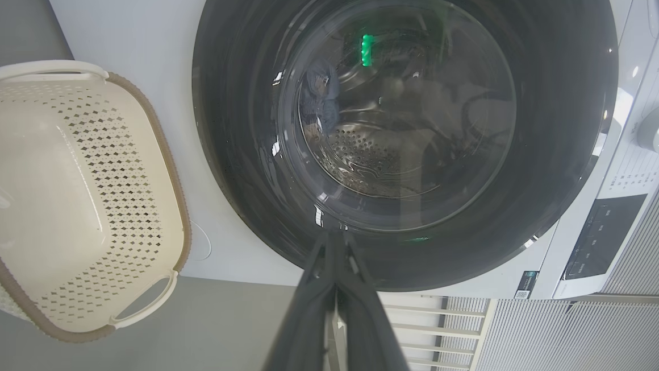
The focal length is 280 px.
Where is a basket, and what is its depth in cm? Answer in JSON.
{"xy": [86, 235], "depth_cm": 41.8}
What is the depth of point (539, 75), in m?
0.287
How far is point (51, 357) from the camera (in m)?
0.351
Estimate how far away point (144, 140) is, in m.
0.395
